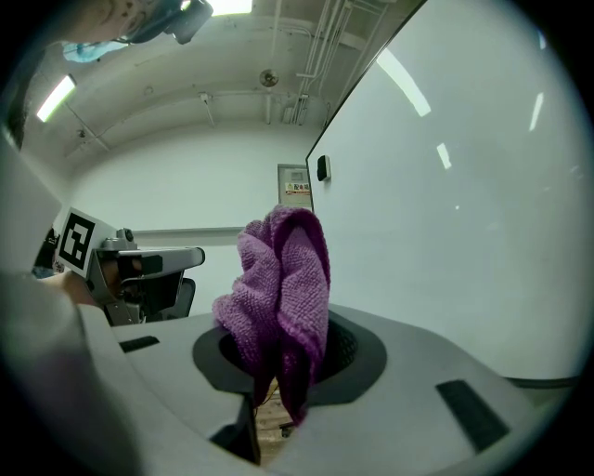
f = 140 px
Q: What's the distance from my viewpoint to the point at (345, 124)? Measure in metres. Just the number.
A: 0.457
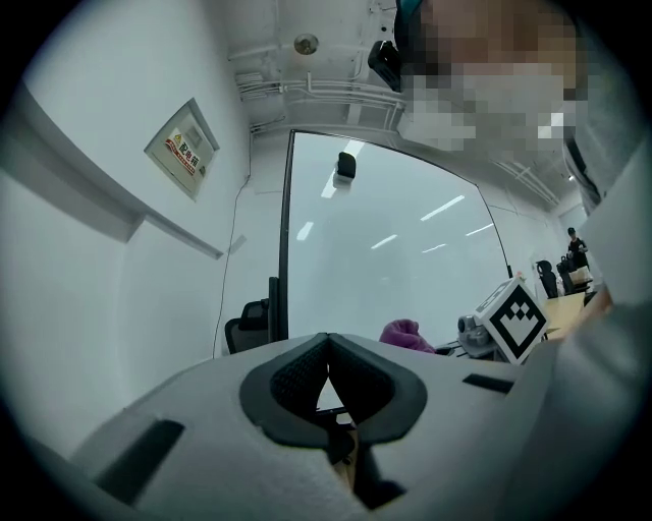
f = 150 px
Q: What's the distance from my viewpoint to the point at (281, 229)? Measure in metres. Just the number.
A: 0.369
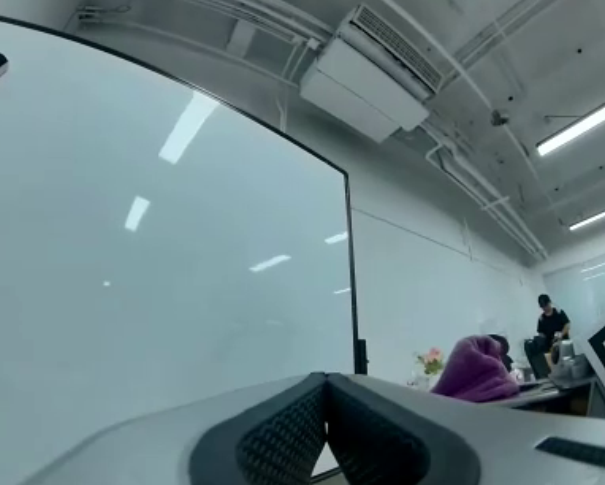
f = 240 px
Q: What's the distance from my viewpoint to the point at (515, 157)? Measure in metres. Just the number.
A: 2.939
